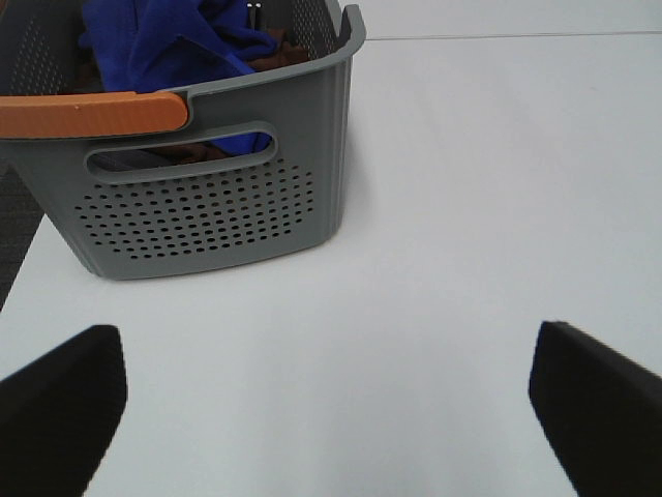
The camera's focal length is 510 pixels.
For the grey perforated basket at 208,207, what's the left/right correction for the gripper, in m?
0.085 m left

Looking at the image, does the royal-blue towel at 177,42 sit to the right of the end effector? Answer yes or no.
no

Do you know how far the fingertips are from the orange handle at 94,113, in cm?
23.4 cm

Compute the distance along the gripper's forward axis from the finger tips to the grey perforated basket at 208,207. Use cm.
25.5 cm

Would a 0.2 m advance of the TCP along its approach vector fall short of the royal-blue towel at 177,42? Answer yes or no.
yes

